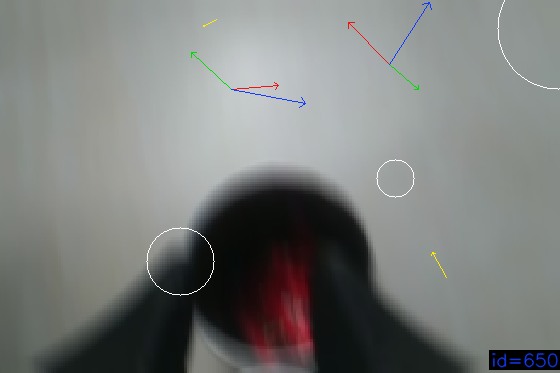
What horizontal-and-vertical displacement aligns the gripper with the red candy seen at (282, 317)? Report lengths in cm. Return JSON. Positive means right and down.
{"right_cm": 1.1, "down_cm": 4.8}
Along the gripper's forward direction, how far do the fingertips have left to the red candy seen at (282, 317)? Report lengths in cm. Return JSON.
{"value_cm": 4.6}
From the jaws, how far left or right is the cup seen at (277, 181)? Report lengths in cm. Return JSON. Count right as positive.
{"right_cm": 0.9}
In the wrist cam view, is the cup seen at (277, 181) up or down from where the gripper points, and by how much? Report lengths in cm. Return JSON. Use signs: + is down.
{"down_cm": -0.3}
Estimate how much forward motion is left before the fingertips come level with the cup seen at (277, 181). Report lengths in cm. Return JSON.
{"value_cm": 6.1}
